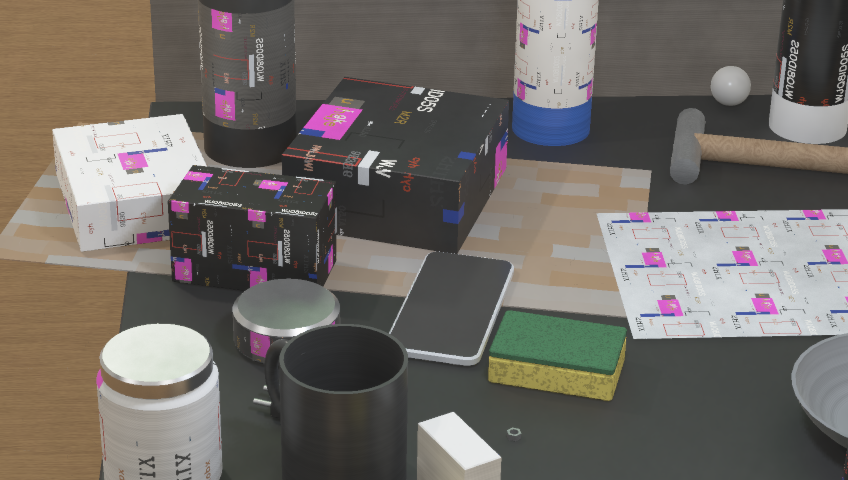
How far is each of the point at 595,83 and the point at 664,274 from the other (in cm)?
55.5

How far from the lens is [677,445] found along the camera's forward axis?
1.426m

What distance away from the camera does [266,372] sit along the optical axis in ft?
4.601

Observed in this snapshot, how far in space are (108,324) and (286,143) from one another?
125.1cm

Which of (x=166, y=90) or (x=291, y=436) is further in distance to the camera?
(x=166, y=90)

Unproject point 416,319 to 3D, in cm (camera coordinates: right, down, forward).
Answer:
(-0.6, 6.4, 155.5)

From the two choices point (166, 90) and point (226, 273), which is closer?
point (226, 273)

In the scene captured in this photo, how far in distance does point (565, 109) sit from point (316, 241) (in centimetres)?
36.9

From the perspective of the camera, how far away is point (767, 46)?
2147 millimetres

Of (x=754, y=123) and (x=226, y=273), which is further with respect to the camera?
(x=754, y=123)

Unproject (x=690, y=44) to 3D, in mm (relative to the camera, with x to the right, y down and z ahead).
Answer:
(296, -217, 2140)

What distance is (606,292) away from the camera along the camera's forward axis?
161.3cm

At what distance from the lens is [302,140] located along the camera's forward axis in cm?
169.0

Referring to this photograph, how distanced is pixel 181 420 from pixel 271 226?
29.2 centimetres

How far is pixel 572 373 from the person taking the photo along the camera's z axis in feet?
4.820

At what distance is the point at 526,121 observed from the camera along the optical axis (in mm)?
1850

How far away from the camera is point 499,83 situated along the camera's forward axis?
2148 millimetres

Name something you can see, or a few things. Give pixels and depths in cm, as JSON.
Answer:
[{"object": "can", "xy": [280, 314], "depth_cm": 151.0}, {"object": "ball", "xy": [730, 85], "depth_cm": 191.1}]
